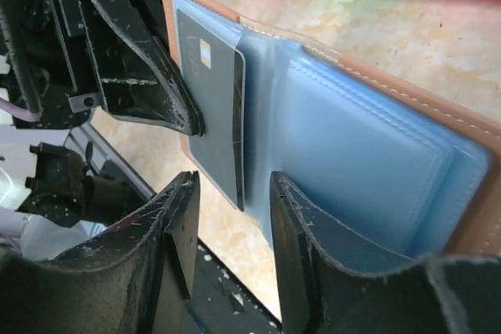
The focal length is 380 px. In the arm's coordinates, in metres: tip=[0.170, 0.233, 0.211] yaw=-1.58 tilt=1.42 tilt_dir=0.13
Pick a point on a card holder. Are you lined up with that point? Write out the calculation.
Card holder: pixel (428, 177)
Going straight down, the gripper lands at: (260, 190)
Error right in the image ≈ 0.073 m
Error up in the image ≈ -0.019 m, after correcting for the viewing angle (in raw pixels, the point is above the landing spot)
Image right, in the arm's axes = (cos(yaw), sin(yaw)) = (cos(-1.58), sin(-1.58)) = (-0.009, -1.000)
Image up, in the arm's axes = (-sin(yaw), cos(yaw)) = (1.000, -0.009)
Move = error right × image right + error up × image up = 0.073 × (-0.009, -1.000) + (-0.019) × (1.000, -0.009) = (-0.020, -0.073) m
Goal = tip + move = (0.170, 0.233) + (-0.020, -0.073) = (0.150, 0.160) m
Length of the move = √((-0.020)² + (-0.073)²) = 0.076 m
Lined up (within 0.02 m)? 0.076 ≥ 0.02, so no
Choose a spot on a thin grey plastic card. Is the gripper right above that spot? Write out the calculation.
Thin grey plastic card: pixel (212, 60)
Going straight down, the gripper lands at: (260, 190)
Error right in the image ≈ 0.008 m, after correcting for the viewing angle (in raw pixels, the point is left of the landing spot)
Error up in the image ≈ 0.042 m
Image right, in the arm's axes = (cos(yaw), sin(yaw)) = (cos(-1.58), sin(-1.58)) = (-0.009, -1.000)
Image up, in the arm's axes = (-sin(yaw), cos(yaw)) = (1.000, -0.009)
Move = error right × image right + error up × image up = 0.008 × (-0.009, -1.000) + 0.042 × (1.000, -0.009) = (0.042, -0.008) m
Goal = tip + move = (0.170, 0.233) + (0.042, -0.008) = (0.212, 0.225) m
Length of the move = √(0.042² + (-0.008)²) = 0.043 m
Lined up (within 0.02 m)? 0.043 ≥ 0.02, so no
